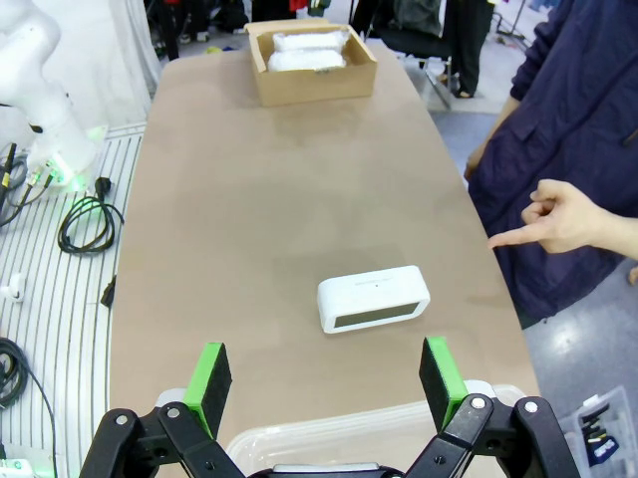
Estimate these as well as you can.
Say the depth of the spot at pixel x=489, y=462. I'd say 14.9 inches.
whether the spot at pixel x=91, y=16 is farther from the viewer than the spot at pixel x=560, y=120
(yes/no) yes
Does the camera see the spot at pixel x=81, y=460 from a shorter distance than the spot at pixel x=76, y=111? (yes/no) yes
